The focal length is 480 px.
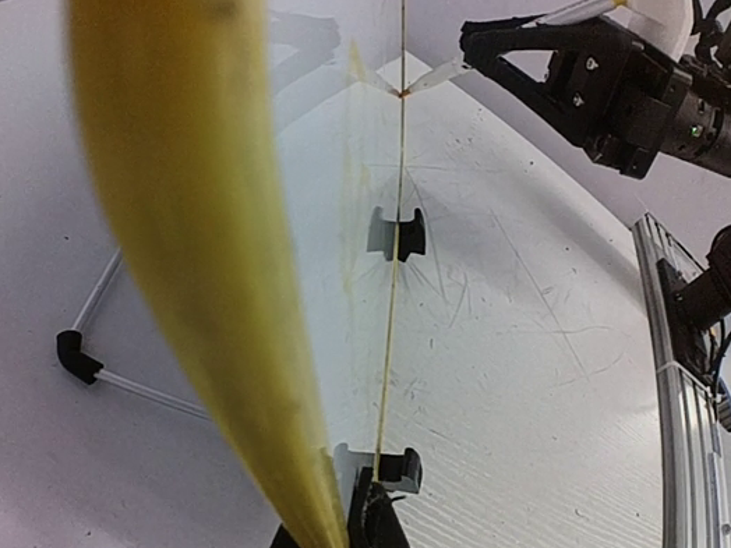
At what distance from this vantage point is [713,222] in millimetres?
600

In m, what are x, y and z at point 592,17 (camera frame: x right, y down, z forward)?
(0.116, -0.127, 0.196)

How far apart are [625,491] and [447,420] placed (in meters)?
0.174

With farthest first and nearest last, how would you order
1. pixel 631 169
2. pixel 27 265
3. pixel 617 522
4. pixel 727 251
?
pixel 727 251 > pixel 617 522 > pixel 631 169 > pixel 27 265

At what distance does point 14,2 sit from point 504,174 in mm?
511

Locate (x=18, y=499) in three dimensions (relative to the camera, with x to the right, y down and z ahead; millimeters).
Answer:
(-128, 87, 131)

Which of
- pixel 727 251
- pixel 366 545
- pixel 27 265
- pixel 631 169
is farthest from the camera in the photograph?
pixel 727 251

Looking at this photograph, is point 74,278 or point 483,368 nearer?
point 74,278

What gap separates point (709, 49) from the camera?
0.212 metres

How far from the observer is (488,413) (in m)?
0.276

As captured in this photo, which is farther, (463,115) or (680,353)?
(463,115)

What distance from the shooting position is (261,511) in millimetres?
180

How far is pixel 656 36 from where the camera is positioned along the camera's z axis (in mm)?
190

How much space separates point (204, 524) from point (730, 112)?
0.342 m

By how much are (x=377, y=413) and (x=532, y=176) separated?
0.399 meters

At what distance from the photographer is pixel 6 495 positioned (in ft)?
0.423

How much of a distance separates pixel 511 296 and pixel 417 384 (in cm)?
13.6

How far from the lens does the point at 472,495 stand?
23.4cm

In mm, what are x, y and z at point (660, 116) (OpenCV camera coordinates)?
(142, -73, 188)

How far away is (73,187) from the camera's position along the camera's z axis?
0.222 metres

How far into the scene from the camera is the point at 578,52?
8.09 inches

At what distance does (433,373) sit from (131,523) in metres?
0.182

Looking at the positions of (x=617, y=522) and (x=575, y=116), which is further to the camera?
(x=617, y=522)
